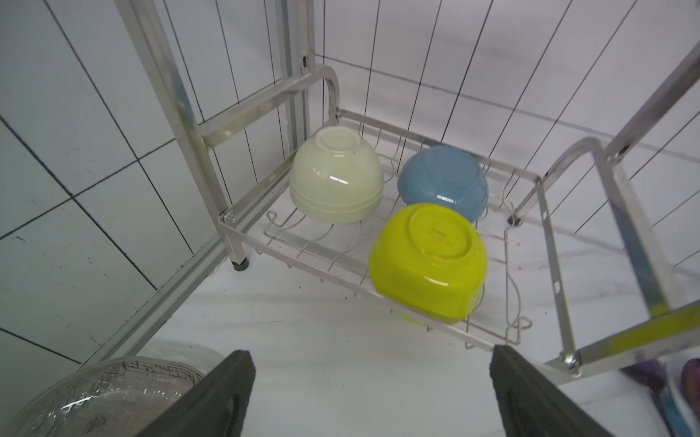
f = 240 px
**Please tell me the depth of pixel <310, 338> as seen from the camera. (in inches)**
9.1 inches, roughly.

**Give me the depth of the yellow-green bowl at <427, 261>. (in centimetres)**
19.3 centimetres or so.

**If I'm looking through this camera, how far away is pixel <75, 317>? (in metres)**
Around 0.224 metres.

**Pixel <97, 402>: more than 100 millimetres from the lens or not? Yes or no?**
yes

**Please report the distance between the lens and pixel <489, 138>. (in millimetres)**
It's 364 millimetres away.

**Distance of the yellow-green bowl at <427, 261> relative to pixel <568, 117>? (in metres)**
Best guess: 0.296 metres.

